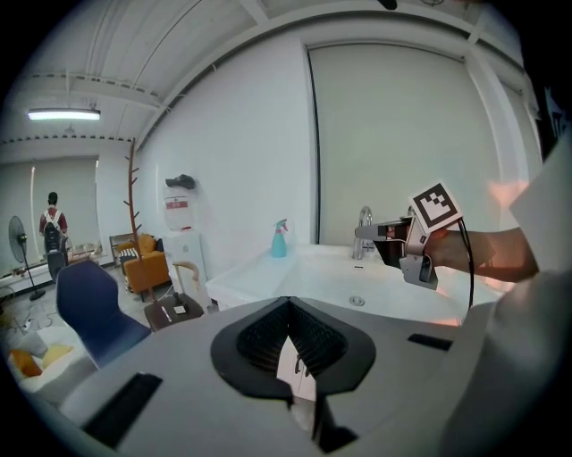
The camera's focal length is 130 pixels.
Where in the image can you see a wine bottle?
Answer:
I don't see the wine bottle anywhere in the frame.
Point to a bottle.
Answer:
280,241
